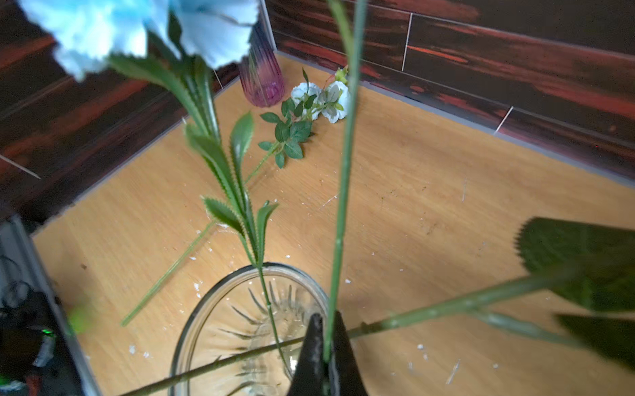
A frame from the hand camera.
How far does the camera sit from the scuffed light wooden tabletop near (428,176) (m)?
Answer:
0.419
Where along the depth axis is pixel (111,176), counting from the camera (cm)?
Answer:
51.7
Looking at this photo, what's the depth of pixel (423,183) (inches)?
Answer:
16.3
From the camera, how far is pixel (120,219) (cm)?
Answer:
45.3
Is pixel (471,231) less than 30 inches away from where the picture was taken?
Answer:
Yes
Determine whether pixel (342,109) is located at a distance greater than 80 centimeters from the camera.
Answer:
No
